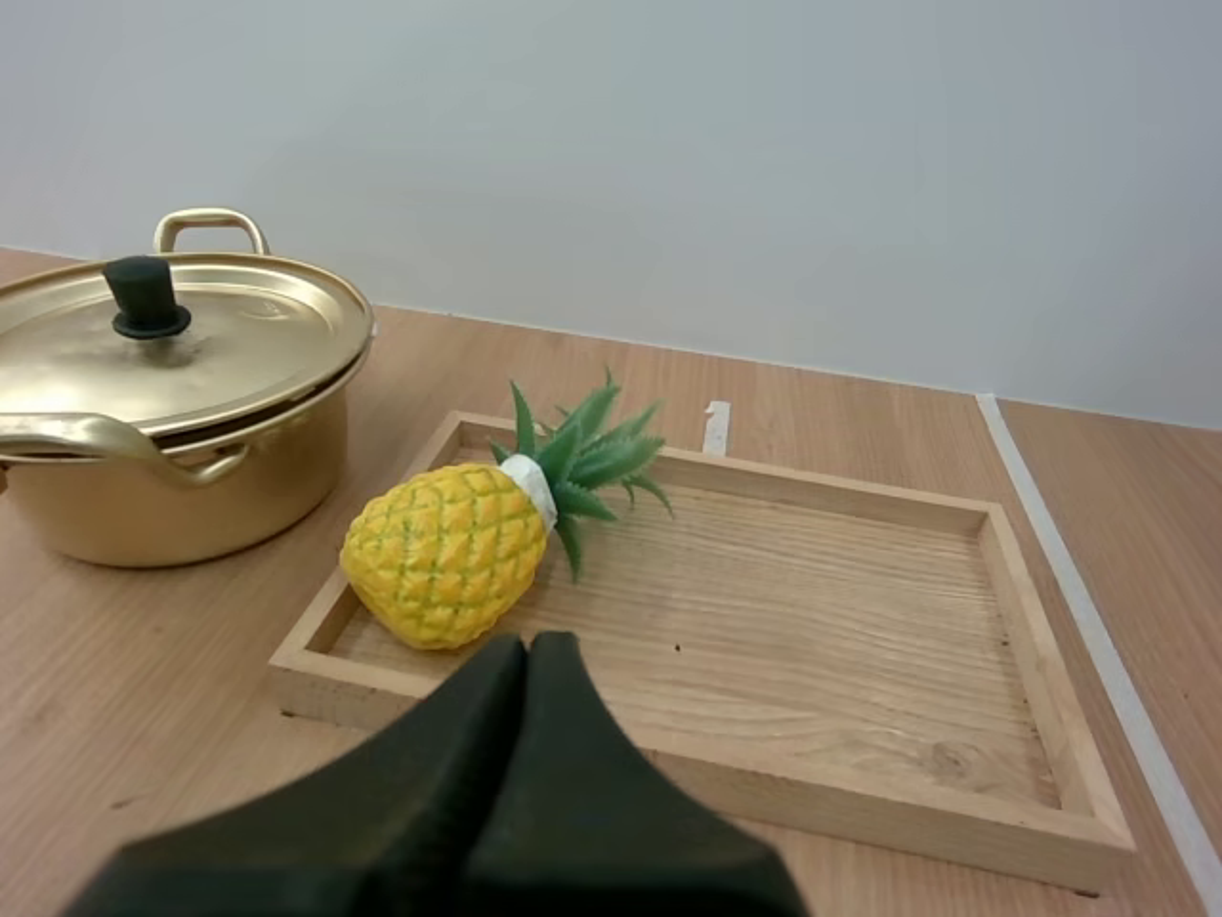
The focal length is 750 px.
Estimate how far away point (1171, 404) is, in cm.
44.9
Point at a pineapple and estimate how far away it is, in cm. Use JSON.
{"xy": [443, 553], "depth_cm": 23.2}
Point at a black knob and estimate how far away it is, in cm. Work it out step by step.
Pixel: (138, 277)
Opposite edges: (139, 257), (155, 337)
Size in pixels = √((155 − 139)² + (337 − 257)²) = 82 px
Real size ≈ 3.1 cm
Depth = focal length × real size ÷ size in pixels = 750 × 3.1 ÷ 82 = 28.4 cm
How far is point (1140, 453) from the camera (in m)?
0.43
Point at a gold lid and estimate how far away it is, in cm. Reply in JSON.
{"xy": [277, 325], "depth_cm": 32.0}
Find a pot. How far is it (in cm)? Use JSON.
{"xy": [176, 411], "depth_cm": 25.9}
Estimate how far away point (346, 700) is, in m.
0.24
